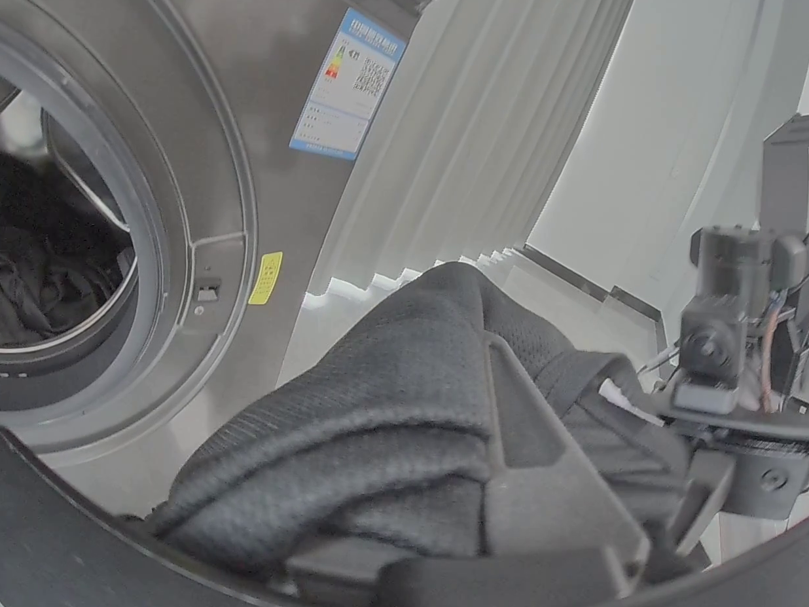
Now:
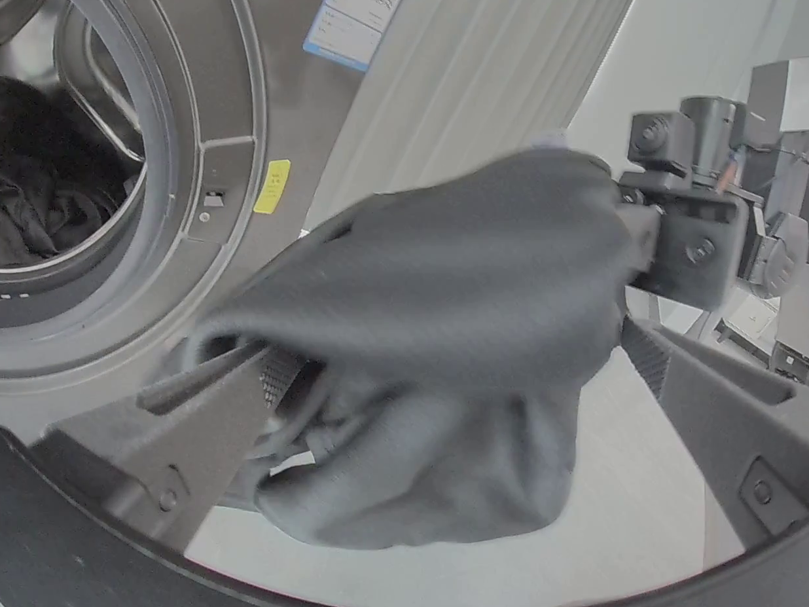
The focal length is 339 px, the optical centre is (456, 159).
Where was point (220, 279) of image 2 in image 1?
[217, 368]
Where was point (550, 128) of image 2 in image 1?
[542, 178]
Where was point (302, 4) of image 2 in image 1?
[286, 102]
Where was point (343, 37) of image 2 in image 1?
[329, 130]
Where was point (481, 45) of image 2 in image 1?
[471, 101]
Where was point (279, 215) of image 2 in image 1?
[273, 306]
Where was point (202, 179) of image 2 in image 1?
[194, 275]
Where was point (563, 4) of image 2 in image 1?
[549, 54]
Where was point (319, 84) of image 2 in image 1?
[308, 178]
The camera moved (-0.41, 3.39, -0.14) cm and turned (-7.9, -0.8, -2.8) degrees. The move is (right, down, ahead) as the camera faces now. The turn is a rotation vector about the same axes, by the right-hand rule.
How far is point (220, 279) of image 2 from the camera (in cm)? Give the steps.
In image 1: (217, 368)
Lens distortion: too large to triangulate
Depth by eye ≈ 27.3 cm
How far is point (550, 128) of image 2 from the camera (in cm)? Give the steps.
In image 1: (542, 178)
Lens distortion: small
Corrected for the turn = (542, 178) rotated by (7.9, 0.8, 2.8) degrees = (547, 136)
Disparity in y = 136 − 128 = 8 px, too small to triangulate
Depth by eye ≈ 209.6 cm
